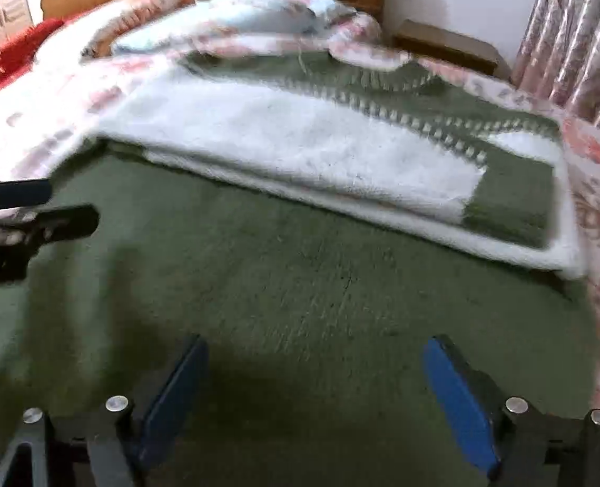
**Question:** Does the point at (412, 165) appear closer to the camera than the point at pixel (450, 40) in this picture?
**Answer:** Yes.

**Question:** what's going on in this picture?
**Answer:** a green and white knitted garment lies folded on a bed with a patterned sheet, with gripper fingers showing at the edges of the view.

**Question:** The point at (138, 100) or the sweater at pixel (318, 271), farther from camera?
**Answer:** It would be the point at (138, 100).

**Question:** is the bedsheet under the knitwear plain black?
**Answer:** no, it's pale with a pinkish-red pattern

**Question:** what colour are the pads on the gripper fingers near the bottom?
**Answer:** they're blue.

